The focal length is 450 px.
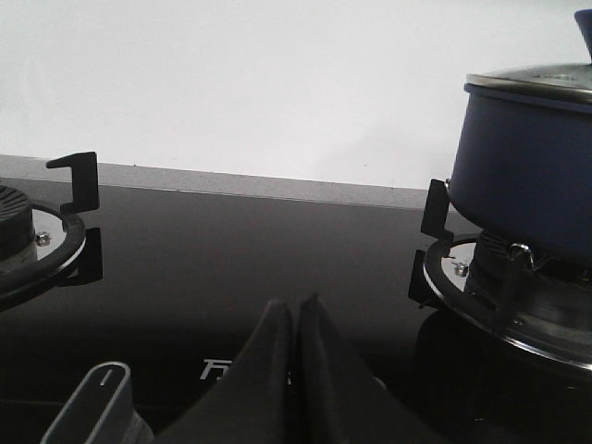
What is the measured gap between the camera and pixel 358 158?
1.889 feet

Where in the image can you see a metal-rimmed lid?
(546,82)

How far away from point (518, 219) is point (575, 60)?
38.4 cm

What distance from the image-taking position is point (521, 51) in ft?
1.769

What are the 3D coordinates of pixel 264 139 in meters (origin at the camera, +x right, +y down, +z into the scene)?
(-0.040, -0.080, 0.563)

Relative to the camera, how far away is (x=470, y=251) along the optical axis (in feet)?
1.275

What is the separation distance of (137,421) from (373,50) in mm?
462

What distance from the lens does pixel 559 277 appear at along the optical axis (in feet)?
0.937

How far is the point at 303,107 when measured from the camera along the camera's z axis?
551mm

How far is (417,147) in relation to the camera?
57.3 centimetres

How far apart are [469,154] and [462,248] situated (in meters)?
0.117

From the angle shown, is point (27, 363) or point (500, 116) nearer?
point (27, 363)

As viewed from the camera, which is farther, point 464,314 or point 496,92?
point 464,314

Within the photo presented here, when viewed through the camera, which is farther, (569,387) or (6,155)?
(6,155)

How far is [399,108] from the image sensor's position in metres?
0.556

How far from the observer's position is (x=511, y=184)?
27.1 cm

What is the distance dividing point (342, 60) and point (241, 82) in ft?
0.397

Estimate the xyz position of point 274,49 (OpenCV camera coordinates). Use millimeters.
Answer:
(-26, -178, 527)
